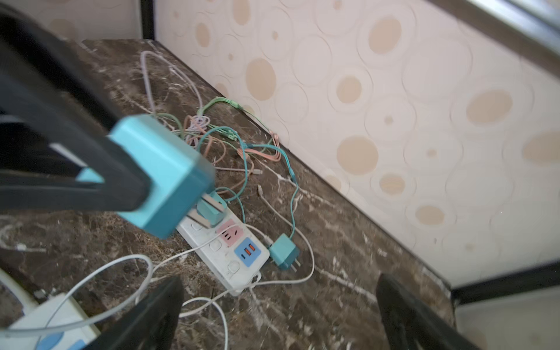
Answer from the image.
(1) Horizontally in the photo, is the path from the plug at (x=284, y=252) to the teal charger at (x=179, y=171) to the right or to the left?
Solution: left
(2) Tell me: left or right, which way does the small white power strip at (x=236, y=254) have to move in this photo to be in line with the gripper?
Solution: right
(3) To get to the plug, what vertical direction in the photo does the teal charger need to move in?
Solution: down
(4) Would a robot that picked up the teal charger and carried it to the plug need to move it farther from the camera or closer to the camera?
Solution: farther
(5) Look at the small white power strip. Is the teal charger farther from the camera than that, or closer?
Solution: closer
